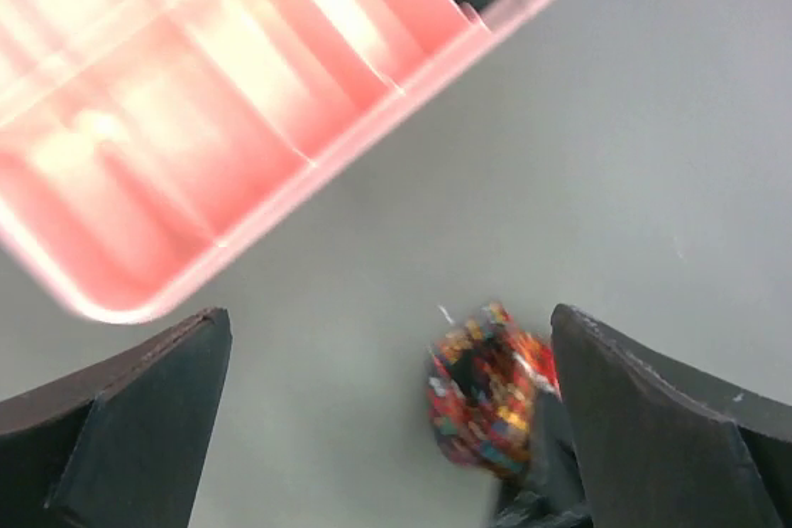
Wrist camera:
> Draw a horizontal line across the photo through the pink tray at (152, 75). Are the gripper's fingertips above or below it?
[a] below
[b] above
[a]
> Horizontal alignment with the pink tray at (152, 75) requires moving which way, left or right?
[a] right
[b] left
[b]
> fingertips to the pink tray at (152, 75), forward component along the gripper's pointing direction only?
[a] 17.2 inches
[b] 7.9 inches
[b]
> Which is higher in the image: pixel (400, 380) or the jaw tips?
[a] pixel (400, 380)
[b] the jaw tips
[b]
